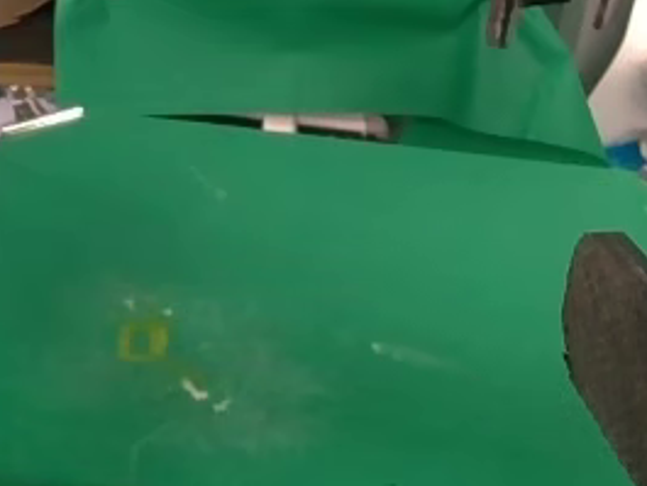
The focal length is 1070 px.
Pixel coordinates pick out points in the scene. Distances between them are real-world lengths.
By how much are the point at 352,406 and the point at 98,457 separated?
6.53 inches

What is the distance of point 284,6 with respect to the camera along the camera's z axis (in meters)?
1.43

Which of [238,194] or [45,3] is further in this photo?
[45,3]

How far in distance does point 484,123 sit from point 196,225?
0.73m

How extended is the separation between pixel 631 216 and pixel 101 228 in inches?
17.10

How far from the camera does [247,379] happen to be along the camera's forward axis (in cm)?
69.2

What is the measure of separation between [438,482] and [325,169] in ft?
1.11

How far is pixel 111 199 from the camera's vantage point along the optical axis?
0.83m

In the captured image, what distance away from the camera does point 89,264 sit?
30.05 inches

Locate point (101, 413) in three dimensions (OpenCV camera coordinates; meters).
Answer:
(-0.138, 0.106, 0.648)

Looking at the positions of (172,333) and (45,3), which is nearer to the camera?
(172,333)

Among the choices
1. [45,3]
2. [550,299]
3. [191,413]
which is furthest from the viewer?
[45,3]

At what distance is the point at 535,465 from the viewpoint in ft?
2.21

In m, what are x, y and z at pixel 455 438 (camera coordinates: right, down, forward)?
(0.077, 0.120, 0.679)

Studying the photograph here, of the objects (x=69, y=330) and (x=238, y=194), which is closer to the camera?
(x=69, y=330)

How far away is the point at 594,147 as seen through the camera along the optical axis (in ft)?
4.70

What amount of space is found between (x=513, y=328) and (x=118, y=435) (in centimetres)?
29.6

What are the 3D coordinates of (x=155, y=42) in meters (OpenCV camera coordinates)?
(-0.234, -0.276, 1.441)

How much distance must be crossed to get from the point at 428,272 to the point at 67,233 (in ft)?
0.89

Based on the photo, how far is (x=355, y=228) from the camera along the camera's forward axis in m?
0.85

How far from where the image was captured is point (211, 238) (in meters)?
0.81

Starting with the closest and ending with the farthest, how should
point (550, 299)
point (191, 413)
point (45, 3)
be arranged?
point (191, 413) < point (550, 299) < point (45, 3)

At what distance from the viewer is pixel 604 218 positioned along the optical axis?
909 mm
